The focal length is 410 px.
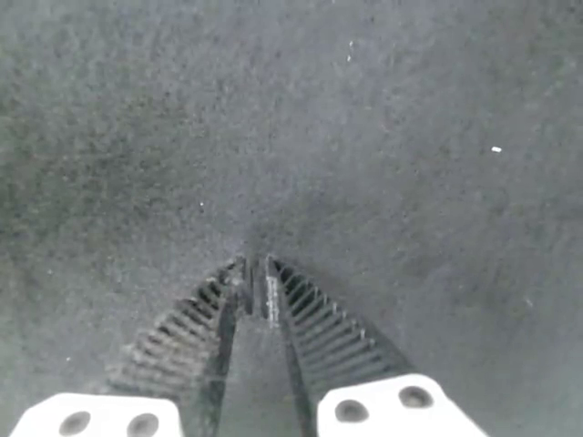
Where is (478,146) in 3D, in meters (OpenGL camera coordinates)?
(0.056, 0.019, -0.121)

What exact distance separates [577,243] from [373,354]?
88mm

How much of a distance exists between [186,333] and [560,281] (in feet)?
0.393

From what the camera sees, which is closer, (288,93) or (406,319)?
(288,93)

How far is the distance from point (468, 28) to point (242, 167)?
71mm

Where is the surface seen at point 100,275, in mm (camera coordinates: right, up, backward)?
(-55, -19, -123)

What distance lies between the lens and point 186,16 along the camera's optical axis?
10.5 cm

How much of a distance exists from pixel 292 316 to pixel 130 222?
0.054 m

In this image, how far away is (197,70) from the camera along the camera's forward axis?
4.28 inches

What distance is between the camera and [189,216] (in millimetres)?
120

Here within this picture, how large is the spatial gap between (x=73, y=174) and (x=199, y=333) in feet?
0.189

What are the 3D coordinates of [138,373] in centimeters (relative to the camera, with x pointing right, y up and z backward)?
(-3.0, -3.3, -8.4)

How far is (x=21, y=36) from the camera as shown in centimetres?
10.3

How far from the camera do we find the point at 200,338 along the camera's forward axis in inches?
3.72

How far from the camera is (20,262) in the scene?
0.394 ft

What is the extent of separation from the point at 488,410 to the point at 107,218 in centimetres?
14.4

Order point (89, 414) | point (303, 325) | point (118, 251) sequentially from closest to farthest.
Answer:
point (89, 414)
point (303, 325)
point (118, 251)

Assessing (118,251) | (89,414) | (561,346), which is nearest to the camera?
(89,414)

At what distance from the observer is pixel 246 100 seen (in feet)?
0.368

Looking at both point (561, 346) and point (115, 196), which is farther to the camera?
point (561, 346)

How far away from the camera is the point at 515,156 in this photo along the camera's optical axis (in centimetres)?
12.2

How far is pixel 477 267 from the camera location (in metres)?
0.132

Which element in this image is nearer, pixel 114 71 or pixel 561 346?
pixel 114 71
